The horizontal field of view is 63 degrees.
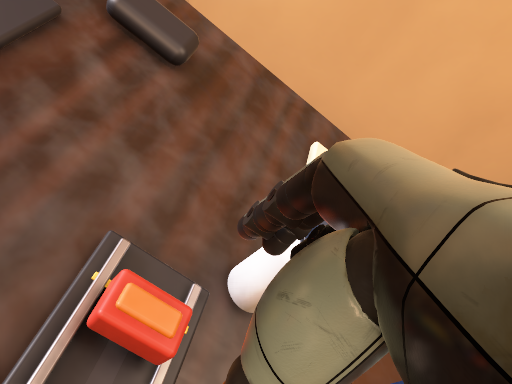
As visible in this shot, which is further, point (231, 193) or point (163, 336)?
point (231, 193)

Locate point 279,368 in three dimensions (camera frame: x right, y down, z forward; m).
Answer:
(0.005, 0.040, 0.094)

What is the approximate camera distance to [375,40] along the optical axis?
898 millimetres

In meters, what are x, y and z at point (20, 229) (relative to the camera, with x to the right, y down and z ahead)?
(-0.155, 0.025, 0.274)

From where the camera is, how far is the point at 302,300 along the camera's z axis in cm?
9.0

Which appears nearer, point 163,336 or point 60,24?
point 163,336

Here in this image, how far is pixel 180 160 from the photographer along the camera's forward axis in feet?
1.292

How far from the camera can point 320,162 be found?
0.449 feet

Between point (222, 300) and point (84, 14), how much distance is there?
1.038ft

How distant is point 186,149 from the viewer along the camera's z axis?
0.406 metres

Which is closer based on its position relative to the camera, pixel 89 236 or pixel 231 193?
pixel 89 236

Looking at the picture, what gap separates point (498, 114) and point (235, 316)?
0.870 m

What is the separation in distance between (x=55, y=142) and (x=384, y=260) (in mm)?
310

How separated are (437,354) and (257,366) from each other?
0.049 meters

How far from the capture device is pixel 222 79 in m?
0.507

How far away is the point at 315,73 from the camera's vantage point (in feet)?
3.214

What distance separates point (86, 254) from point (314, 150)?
317 mm

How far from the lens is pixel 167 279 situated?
0.303 m

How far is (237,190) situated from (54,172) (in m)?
0.172

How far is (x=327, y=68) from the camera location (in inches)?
37.98

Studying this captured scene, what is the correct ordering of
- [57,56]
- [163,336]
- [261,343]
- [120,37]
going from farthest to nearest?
[120,37]
[57,56]
[163,336]
[261,343]

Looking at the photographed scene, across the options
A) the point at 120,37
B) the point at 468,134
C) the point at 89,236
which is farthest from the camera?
the point at 468,134

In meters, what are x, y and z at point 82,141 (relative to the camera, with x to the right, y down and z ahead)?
(-0.142, -0.041, 0.339)
